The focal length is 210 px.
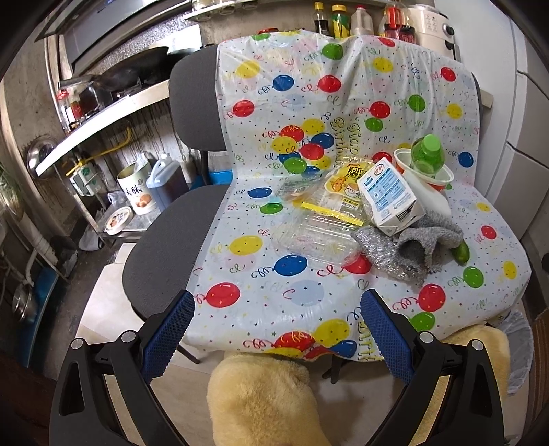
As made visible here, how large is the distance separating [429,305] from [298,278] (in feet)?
0.63

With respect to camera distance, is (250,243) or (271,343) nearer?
(271,343)

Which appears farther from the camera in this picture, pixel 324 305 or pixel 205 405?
pixel 205 405

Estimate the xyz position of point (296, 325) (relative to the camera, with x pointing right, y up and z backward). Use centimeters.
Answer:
(2.4, -10.9, -23.5)

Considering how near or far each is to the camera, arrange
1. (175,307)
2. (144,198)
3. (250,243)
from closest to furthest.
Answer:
(175,307) < (250,243) < (144,198)

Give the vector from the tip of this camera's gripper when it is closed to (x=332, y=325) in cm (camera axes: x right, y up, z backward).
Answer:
(6.8, -7.6, -10.2)

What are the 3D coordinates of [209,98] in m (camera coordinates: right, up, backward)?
(-0.150, 0.304, -0.390)

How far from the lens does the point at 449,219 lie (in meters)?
0.24

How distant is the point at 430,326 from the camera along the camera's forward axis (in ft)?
0.69

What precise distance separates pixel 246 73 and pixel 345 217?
363 mm

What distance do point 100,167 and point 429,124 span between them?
5.875 ft

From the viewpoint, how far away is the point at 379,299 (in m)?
0.09

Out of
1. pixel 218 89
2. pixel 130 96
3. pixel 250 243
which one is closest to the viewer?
pixel 250 243

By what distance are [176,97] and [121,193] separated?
114.1 centimetres

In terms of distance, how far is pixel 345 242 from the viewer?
0.990 ft

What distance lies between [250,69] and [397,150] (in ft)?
1.20

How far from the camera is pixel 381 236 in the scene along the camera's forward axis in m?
0.26

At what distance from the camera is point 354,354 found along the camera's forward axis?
243 millimetres

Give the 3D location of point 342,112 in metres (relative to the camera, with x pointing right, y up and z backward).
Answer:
(0.137, 0.252, -0.371)

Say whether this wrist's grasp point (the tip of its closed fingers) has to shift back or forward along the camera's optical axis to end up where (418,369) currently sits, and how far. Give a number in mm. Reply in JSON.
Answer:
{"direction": "back", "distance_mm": 84}

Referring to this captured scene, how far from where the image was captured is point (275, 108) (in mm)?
387

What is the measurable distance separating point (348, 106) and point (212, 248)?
1.278 feet

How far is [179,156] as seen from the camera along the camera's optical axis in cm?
103.6

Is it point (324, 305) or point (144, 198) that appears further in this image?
point (144, 198)

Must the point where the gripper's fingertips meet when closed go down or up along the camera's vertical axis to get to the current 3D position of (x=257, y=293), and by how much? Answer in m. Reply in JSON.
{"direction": "down", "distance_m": 0.044}

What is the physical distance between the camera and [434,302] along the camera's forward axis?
220 mm

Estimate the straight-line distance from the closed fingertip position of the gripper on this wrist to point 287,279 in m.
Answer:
0.15
